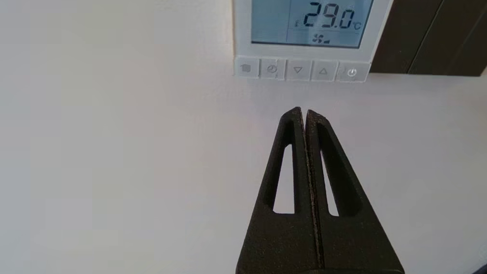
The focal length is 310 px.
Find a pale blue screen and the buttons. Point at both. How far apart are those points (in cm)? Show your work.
Pale blue screen: pixel (314, 5), depth ≈ 16.4 cm
Buttons: pixel (298, 69), depth ≈ 19.3 cm
Offset across the image ≈ 2.9 cm
Depth offset = 19.3 − 16.4 = 2.9 cm
Straight-line distance = √(offset across the image² + depth offset²) = √(2.9² + 2.9²) = 4.1 cm
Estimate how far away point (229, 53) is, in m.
0.197
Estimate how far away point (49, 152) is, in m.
0.234
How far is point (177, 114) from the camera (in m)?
0.231
